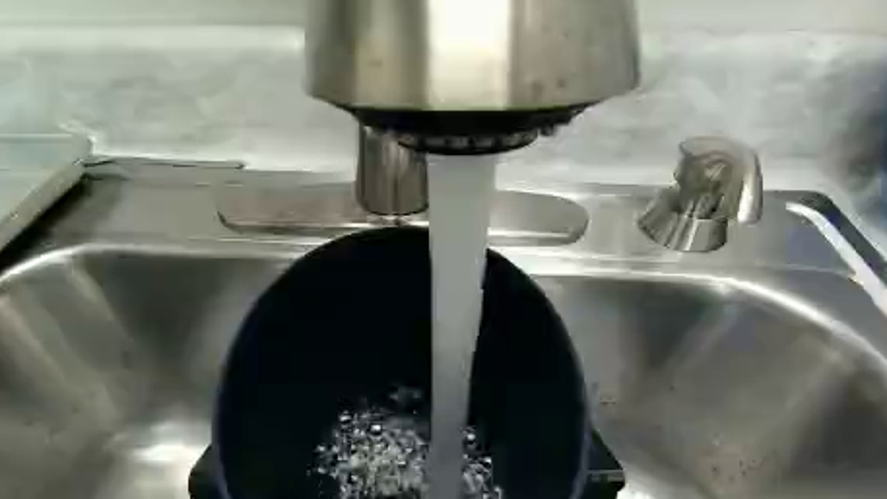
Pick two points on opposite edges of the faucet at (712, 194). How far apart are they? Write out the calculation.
Real span: about 6.9 cm
Edge pixels: (681, 251), (740, 144)
Span in the image = sqrt((740 - 681)^2 + (251 - 144)^2) = 122 px
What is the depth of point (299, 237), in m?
0.316
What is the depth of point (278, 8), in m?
0.343
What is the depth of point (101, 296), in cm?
33.8
